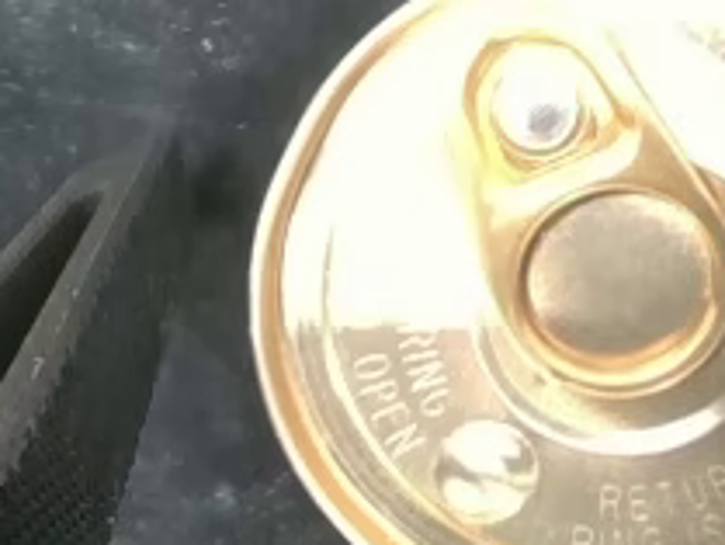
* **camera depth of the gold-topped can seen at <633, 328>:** 9.5 centimeters.
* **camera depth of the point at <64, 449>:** 9.8 centimeters.
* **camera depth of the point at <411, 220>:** 9.5 centimeters.
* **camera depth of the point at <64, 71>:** 13.2 centimeters.
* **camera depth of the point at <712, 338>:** 9.4 centimeters.
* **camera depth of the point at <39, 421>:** 9.3 centimeters.
